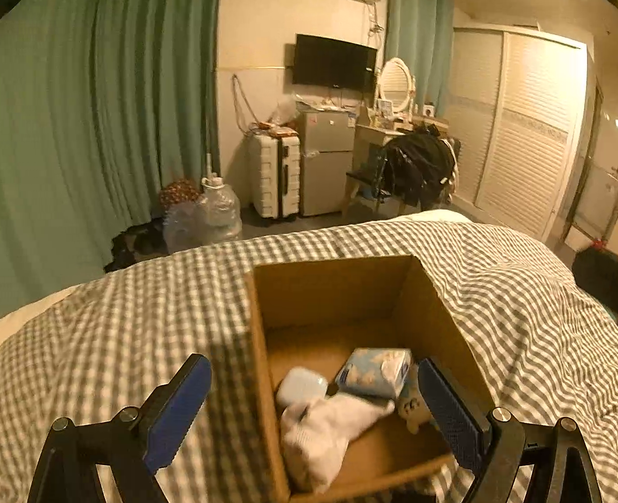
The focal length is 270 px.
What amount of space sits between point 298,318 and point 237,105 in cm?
194.9

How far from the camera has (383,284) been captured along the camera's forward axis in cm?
31.6

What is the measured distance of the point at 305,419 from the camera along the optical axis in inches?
7.67

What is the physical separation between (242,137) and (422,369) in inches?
83.72

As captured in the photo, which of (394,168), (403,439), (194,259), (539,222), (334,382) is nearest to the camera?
(403,439)

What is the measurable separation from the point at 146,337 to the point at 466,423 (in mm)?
311

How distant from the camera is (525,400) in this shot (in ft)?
0.673

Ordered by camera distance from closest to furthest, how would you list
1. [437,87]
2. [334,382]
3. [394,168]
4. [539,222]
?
[334,382]
[394,168]
[539,222]
[437,87]

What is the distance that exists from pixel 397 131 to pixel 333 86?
62.7cm

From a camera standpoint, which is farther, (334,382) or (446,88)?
(446,88)

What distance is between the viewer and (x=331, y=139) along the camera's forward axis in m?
1.825

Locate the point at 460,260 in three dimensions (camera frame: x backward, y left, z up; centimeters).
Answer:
(-50.2, -31.0, -1.1)

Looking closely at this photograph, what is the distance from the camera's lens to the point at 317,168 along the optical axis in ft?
6.194

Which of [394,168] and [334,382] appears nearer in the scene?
[334,382]

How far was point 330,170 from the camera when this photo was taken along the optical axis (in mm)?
1937

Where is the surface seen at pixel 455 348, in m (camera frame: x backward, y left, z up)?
(-0.224, -0.142, -0.090)

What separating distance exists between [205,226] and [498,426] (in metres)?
1.612

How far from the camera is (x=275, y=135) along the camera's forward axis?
165.8 cm

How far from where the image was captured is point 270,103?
1.866m

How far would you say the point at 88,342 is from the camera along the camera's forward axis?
8.49 inches

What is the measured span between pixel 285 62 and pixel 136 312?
2.099 metres

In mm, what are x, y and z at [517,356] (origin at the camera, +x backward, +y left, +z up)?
(-265, -278, -131)
